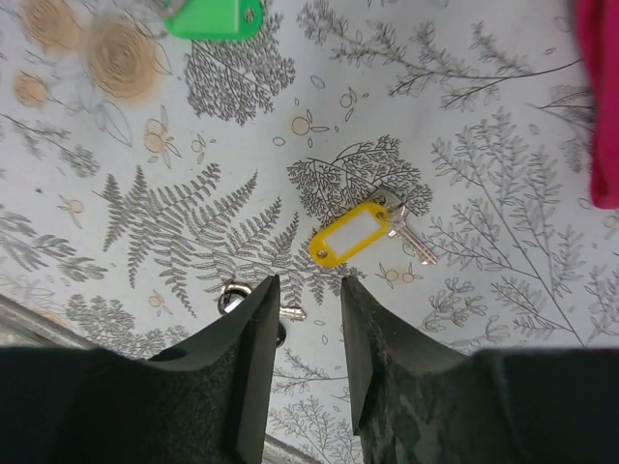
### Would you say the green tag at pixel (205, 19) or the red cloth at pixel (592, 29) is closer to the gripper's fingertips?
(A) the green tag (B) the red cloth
A

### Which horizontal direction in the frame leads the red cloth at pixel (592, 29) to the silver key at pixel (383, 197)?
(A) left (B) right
A

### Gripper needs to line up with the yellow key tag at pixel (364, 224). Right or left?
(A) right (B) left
A

